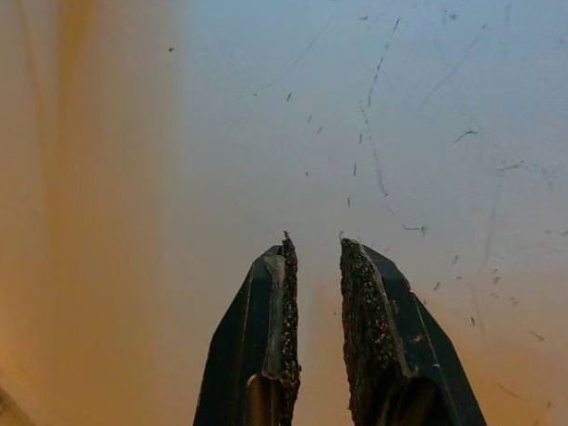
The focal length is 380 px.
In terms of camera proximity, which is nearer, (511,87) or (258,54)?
(511,87)

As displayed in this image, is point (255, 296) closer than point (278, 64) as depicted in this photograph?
Yes

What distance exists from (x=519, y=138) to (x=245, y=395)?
110 millimetres

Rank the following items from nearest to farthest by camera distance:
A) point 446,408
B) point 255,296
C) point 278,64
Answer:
point 446,408 → point 255,296 → point 278,64

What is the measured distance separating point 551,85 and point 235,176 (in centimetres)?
12.8

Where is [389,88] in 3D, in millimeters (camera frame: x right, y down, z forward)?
(38, -45, 134)

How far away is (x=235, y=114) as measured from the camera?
175 millimetres

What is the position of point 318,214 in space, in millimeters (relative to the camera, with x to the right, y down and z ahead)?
(15, 1, 162)

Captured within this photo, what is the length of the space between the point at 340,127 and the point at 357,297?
0.264 ft

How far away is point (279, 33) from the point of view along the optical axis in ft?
0.50

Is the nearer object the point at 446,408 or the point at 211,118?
the point at 446,408

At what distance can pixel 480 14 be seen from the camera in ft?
0.37

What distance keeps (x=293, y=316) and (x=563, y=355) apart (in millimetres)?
98

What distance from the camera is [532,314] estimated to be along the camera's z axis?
12.4 centimetres

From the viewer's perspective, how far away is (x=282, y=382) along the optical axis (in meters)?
0.07

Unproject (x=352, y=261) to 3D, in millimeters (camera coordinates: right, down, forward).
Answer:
(18, 13, 99)

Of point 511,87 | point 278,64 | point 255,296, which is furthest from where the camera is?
point 278,64

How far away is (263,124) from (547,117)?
0.10m

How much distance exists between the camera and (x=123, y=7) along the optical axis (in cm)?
19.6

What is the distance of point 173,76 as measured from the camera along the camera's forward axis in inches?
7.48

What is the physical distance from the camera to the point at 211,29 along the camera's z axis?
17.1cm

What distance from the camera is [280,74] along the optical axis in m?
0.16
